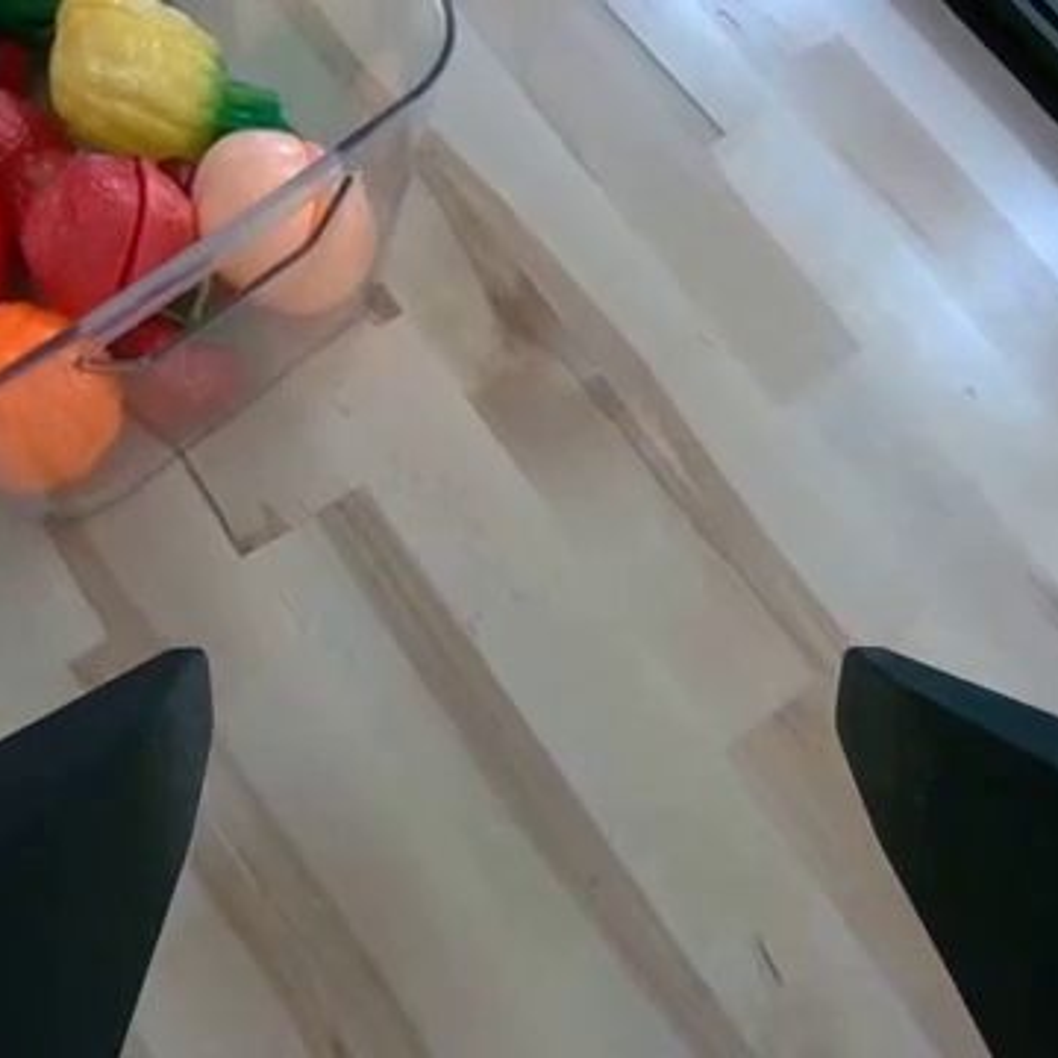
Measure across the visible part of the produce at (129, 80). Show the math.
Actual span ≈ 5.4 cm
Edge pixels: (51, 80), (236, 80)
Span in the image = 236 − 51 = 185 px
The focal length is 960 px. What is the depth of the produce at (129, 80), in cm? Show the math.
Distance from the camera = focal length × actual span / span in the image = 960 × 5.4 / 185 = 28.0 cm
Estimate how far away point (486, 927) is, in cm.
26.3
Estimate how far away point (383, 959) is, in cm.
25.8
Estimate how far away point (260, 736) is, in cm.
27.2
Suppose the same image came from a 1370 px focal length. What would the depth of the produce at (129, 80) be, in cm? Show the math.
Distance from the camera = focal length × actual span / span in the image = 1370 × 5.4 / 185 = 40.0 cm
